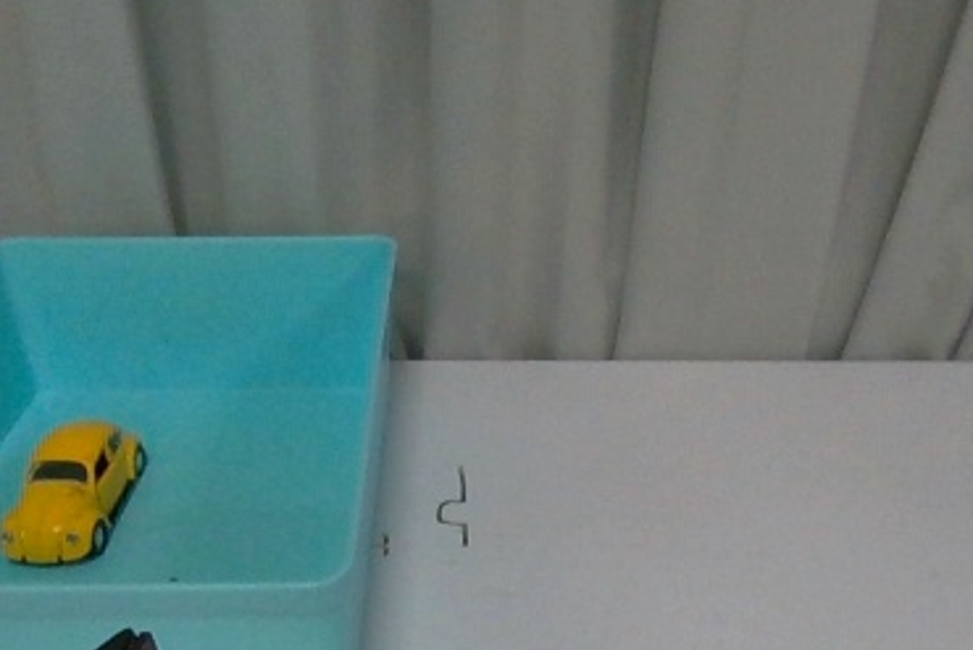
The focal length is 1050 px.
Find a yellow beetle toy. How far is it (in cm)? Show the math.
Position in the image: (69, 496)
Edge pixels: (36, 565), (108, 421)
Size in the image = sqrt((108 - 36)^2 + (565 - 421)^2) = 161 px
Real size ≈ 8.0 cm
Depth = focal length * real size / size in the image = 1050 * 8.0 / 161 = 52.2 cm
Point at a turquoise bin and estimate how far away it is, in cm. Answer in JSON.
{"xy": [316, 640], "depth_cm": 35.5}
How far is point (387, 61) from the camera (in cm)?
56.8
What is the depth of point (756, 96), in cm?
56.9
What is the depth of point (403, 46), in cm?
56.5
